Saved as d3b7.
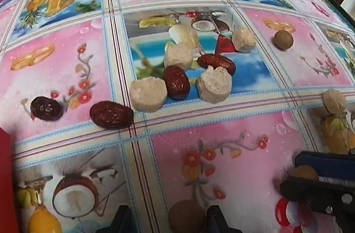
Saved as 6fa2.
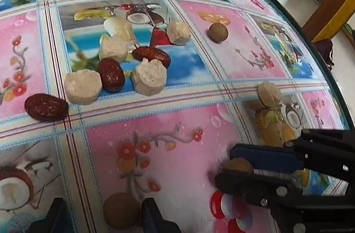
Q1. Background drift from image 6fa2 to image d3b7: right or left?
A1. right

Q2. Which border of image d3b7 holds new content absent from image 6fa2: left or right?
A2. left

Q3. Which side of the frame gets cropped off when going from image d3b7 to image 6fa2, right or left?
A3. left

